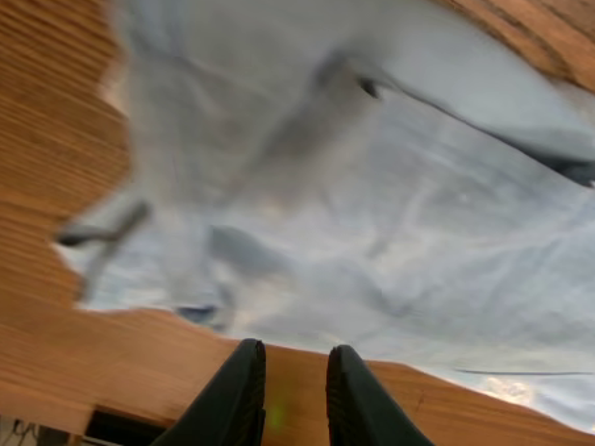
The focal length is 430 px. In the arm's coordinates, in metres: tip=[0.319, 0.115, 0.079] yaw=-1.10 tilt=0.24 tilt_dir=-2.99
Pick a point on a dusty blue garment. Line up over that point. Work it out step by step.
Dusty blue garment: pixel (395, 200)
Spot straight below the gripper: (315, 149)
Gap right in the image: about 0.034 m
Gap up in the image: about -0.023 m
Image right, in the arm's axes = (cos(yaw), sin(yaw)) = (cos(-1.10), sin(-1.10)) = (0.454, -0.891)
Image up, in the arm's axes = (-sin(yaw), cos(yaw)) = (0.891, 0.454)
Move = gap right * image right + gap up * image up = 0.034 * (0.454, -0.891) + (-0.023) * (0.891, 0.454) = (-0.005, -0.041) m
New position = tip + move = (0.319, 0.115) + (-0.005, -0.041) = (0.314, 0.074) m
Length of the move = sqrt((-0.005)^2 + (-0.041)^2) = 0.041 m
Lined up before the move (within 0.02 m)? 0.041 >= 0.02, so no
